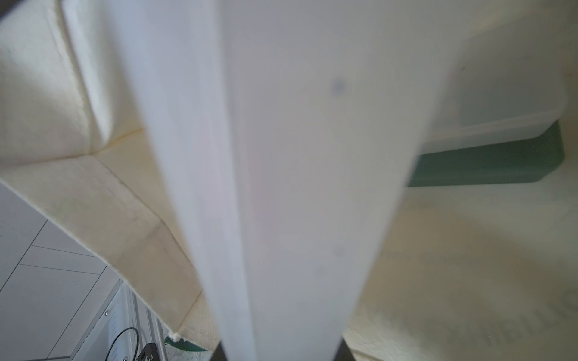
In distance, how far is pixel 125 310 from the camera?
399mm

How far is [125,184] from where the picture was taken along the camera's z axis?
0.346 feet

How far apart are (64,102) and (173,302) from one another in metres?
0.104

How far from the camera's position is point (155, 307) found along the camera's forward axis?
0.107m

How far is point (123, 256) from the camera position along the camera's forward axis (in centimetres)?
9.6

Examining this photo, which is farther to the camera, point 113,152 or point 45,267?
point 45,267

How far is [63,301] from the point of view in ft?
1.405

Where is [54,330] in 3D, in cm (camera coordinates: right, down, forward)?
(-49.3, 28.8, 43.5)

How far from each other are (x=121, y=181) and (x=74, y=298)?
1.795ft

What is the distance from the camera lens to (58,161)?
0.305 feet

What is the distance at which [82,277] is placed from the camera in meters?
0.433

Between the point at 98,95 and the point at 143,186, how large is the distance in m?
0.044

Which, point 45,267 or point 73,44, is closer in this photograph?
point 73,44

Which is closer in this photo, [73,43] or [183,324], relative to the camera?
[73,43]

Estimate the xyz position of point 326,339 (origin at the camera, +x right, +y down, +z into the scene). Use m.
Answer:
(0.016, 0.050, 0.072)

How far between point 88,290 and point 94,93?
21.97 inches

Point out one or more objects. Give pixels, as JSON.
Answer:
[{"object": "green box", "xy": [501, 165]}, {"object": "clear box", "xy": [501, 121]}, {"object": "pencil case", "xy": [297, 187]}]

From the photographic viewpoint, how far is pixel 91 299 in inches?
18.00
